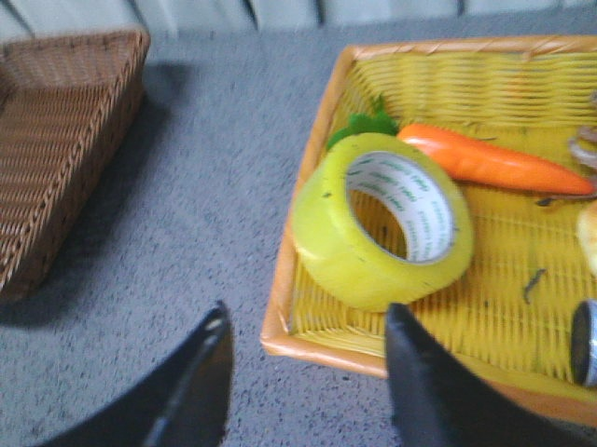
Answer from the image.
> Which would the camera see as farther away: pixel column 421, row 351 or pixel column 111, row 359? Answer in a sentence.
As for pixel column 421, row 351 and pixel column 111, row 359, the farther away is pixel column 111, row 359.
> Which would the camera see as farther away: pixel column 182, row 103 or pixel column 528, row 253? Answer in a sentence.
As for pixel column 182, row 103 and pixel column 528, row 253, the farther away is pixel column 182, row 103.
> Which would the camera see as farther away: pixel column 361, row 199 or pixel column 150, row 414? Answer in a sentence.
As for pixel column 361, row 199 and pixel column 150, row 414, the farther away is pixel column 361, row 199.
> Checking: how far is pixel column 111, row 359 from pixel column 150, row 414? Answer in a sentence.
The real-world distance between pixel column 111, row 359 and pixel column 150, row 414 is approximately 31.0 cm.
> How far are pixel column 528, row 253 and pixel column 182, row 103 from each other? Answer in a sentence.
The distance from pixel column 528, row 253 to pixel column 182, row 103 is 38.2 cm.
